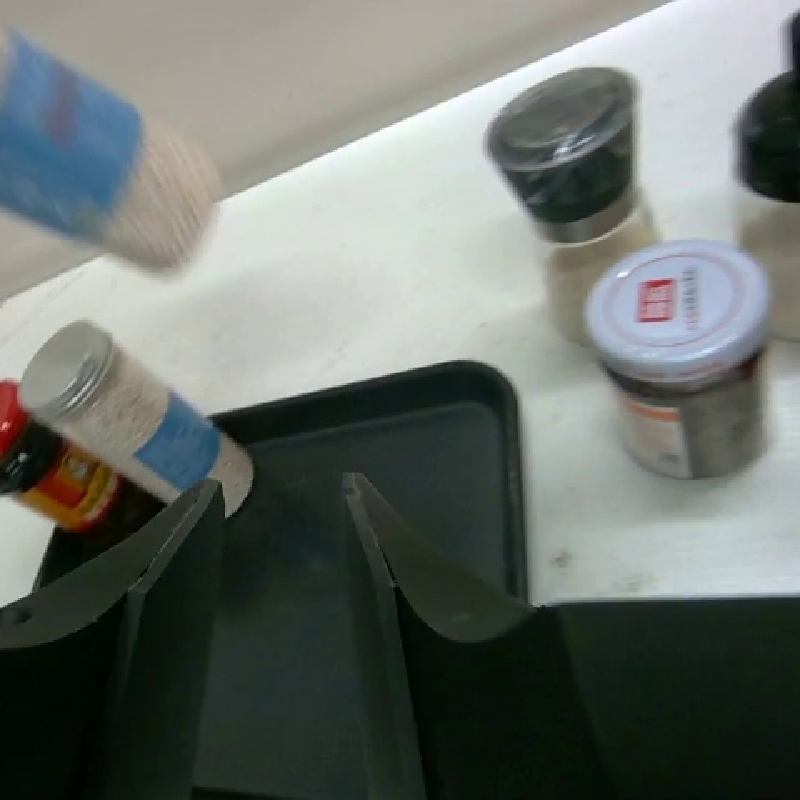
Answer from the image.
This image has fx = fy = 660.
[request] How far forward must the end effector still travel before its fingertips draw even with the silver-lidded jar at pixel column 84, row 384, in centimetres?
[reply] 14.4 centimetres
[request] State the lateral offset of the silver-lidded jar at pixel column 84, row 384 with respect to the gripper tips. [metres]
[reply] 0.106 metres to the left
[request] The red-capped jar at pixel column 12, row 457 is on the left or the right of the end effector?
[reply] Left
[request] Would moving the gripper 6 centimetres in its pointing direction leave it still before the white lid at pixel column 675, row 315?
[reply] Yes
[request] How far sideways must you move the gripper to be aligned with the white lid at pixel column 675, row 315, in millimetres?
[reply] 143 millimetres to the right
